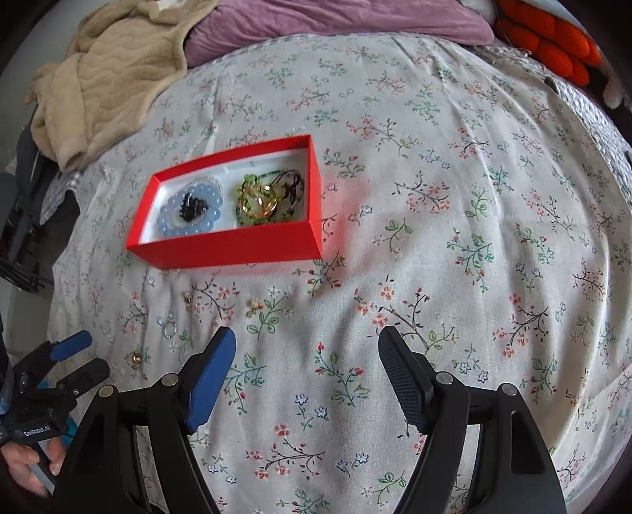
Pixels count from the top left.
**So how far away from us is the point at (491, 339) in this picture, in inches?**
Looks like 5.6 in.

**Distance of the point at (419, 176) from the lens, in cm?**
I'd say 20.7 cm.

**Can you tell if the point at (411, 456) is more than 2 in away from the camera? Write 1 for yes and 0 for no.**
1

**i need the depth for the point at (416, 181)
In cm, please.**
Roughly 20.5 cm.

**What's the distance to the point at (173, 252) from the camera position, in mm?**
Somewhere near 190 mm.

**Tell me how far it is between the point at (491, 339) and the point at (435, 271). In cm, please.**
Approximately 7.3 cm.

